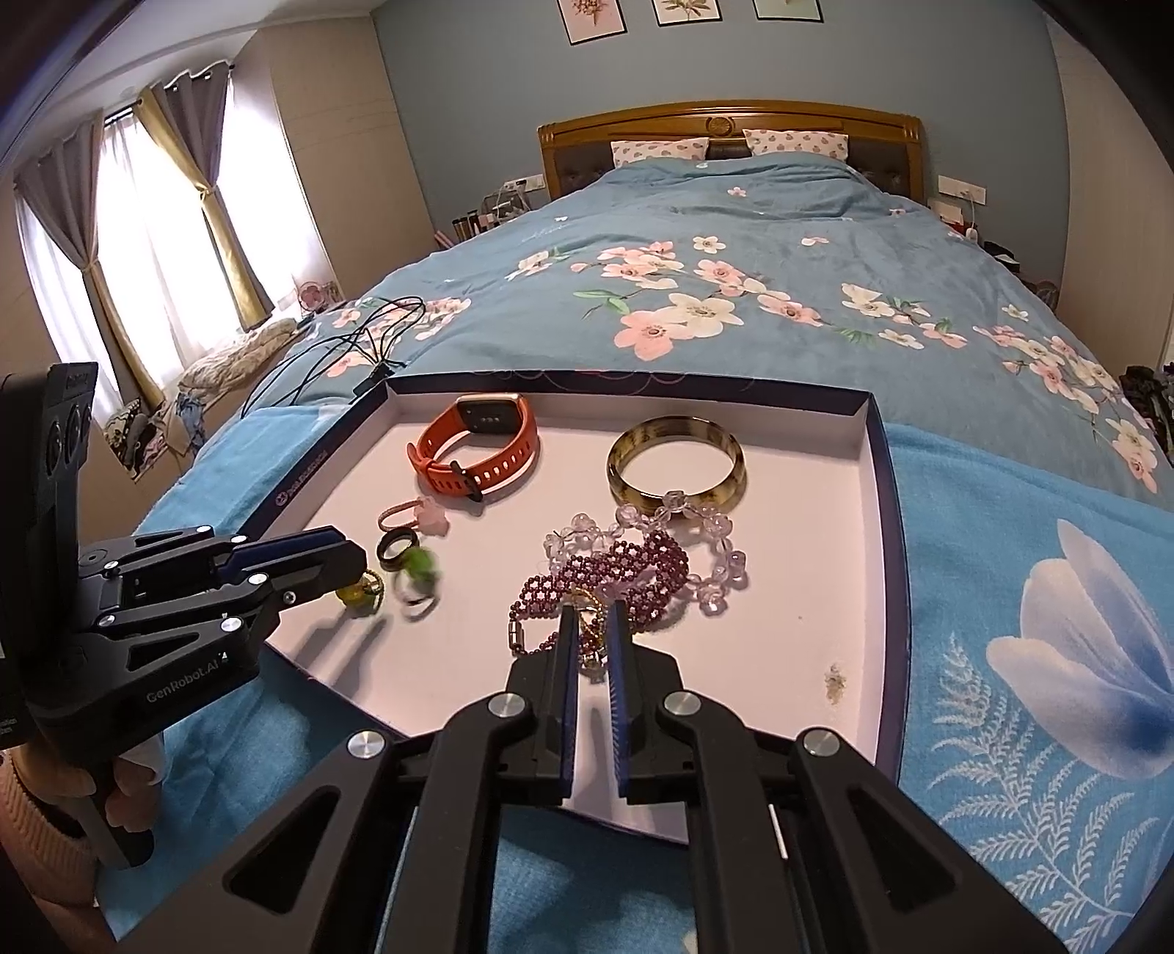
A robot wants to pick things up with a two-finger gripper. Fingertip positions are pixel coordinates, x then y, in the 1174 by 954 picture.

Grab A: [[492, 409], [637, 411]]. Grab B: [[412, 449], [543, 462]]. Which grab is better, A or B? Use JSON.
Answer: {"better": "B", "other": "slips"}

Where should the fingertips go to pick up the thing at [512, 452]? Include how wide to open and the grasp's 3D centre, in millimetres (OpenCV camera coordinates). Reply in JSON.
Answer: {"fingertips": [[409, 492], [550, 420]], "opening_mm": 84, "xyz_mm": [-57, -28, 230]}

